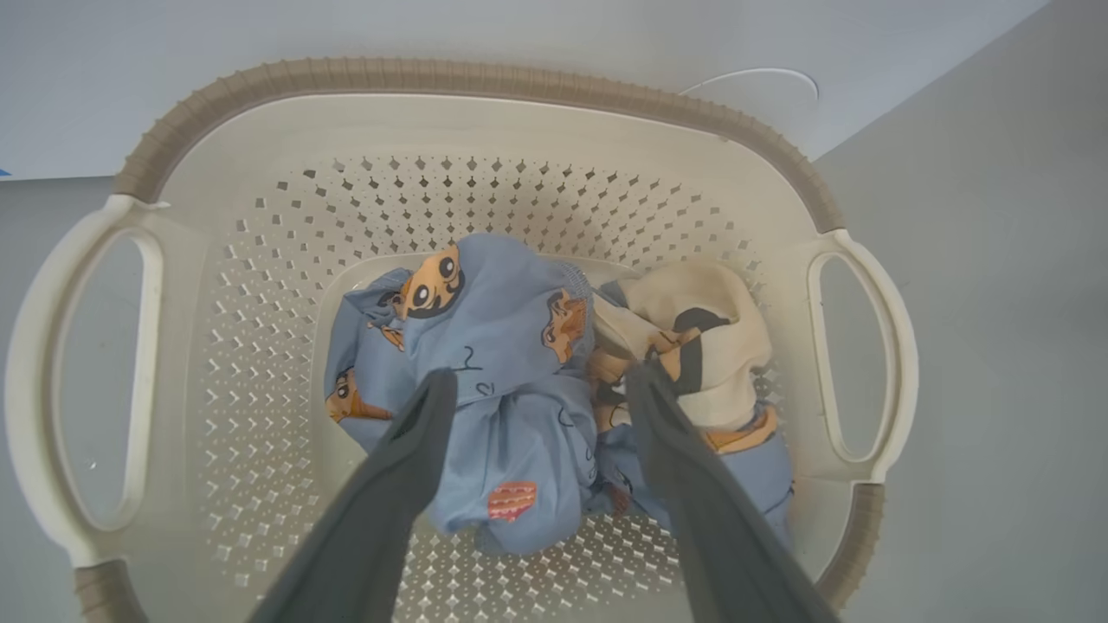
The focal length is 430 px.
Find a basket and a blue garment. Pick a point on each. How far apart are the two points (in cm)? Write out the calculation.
Basket: pixel (329, 163), depth ≈ 17.9 cm
Blue garment: pixel (486, 314), depth ≈ 16.4 cm
Offset in the image plane ≈ 9.5 cm
Depth offset = 17.9 − 16.4 = 1.5 cm
Total distance = √(offset in the image plane² + depth offset²) = √(9.5² + 1.5²) = 9.6 cm
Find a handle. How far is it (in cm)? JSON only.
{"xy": [840, 247], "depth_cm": 17.8}
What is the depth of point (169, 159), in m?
0.136
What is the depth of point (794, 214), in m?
0.191
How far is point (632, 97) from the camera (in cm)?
17.8
